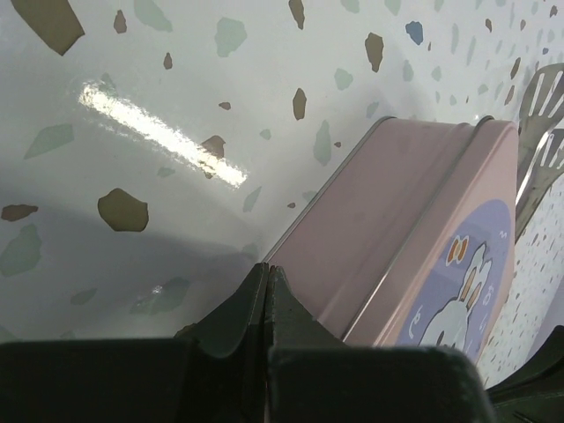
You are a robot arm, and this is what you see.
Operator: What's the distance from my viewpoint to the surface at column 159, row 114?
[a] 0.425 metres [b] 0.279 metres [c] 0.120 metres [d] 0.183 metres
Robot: c
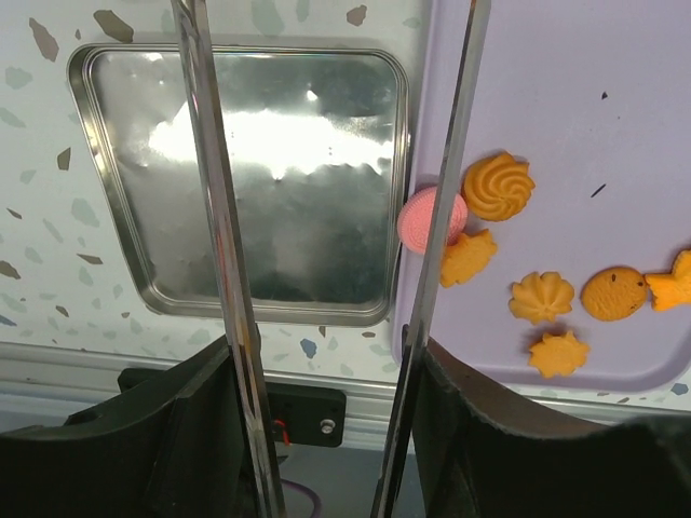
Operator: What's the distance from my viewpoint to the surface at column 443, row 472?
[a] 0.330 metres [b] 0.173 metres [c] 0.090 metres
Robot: c
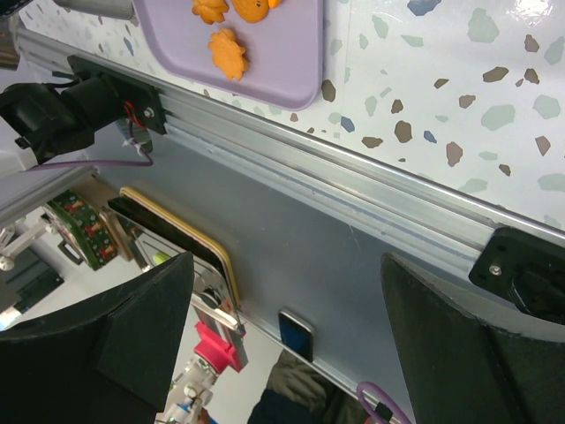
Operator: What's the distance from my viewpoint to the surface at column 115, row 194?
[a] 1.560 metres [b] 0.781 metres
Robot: b
